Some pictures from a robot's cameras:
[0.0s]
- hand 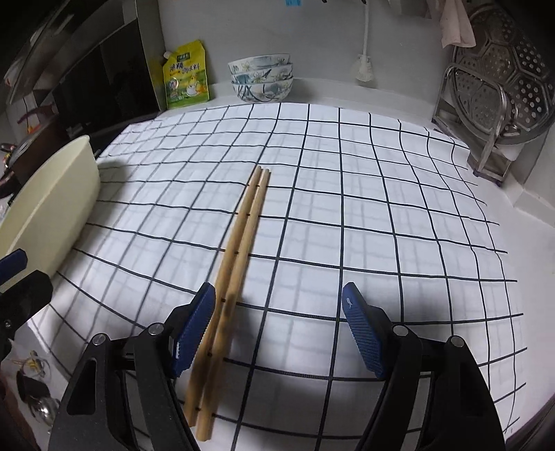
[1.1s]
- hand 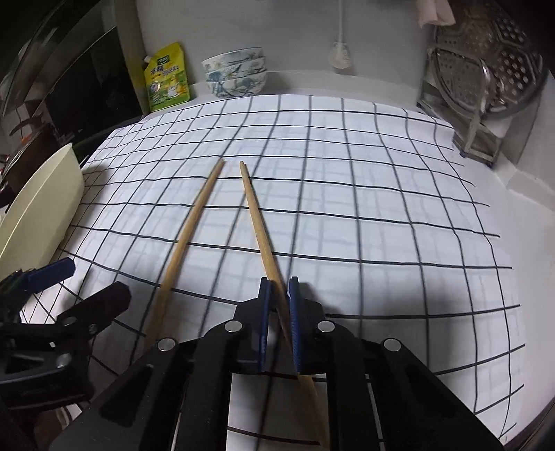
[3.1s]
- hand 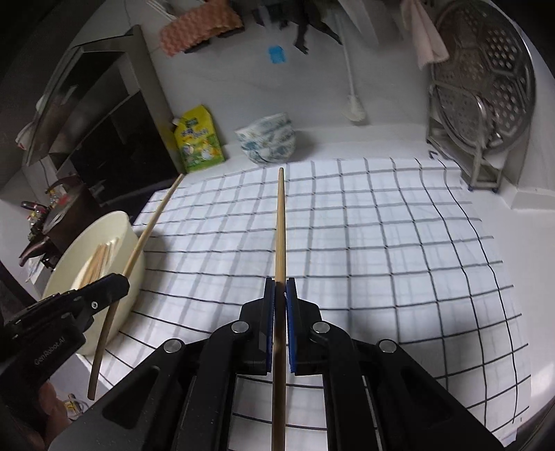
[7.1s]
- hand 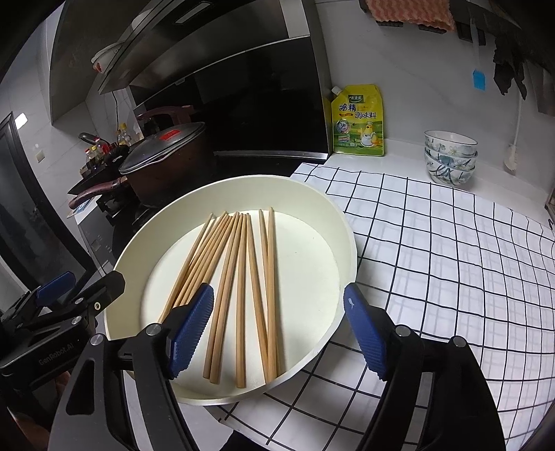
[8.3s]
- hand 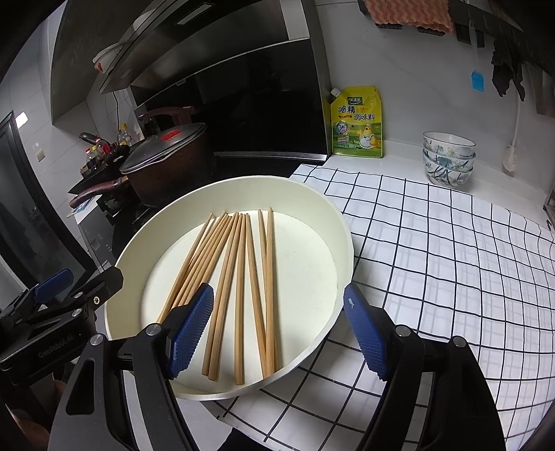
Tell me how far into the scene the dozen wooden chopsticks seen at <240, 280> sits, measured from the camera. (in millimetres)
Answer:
239 millimetres.
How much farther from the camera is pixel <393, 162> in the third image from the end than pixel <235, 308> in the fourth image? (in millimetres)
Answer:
83 millimetres.
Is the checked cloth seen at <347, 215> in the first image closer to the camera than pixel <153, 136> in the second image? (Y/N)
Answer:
Y.
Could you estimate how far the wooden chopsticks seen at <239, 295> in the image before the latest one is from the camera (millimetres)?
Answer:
222 millimetres.
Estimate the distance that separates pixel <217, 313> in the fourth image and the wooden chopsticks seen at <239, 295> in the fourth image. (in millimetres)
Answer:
32 millimetres.
